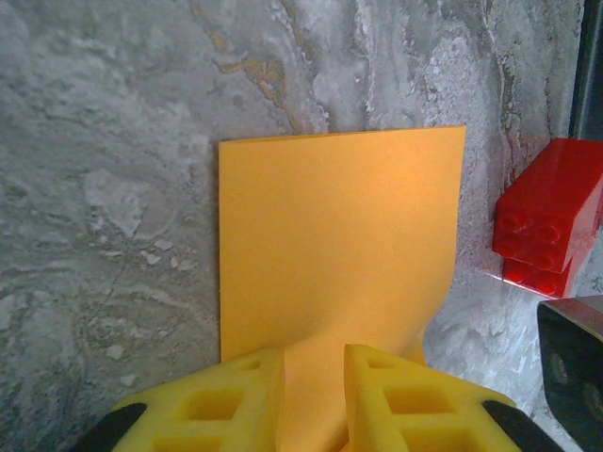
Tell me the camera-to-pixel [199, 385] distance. 0.070 m
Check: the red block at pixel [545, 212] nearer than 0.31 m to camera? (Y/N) Y
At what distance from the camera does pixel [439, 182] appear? 0.125 m
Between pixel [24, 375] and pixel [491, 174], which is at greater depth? pixel [491, 174]
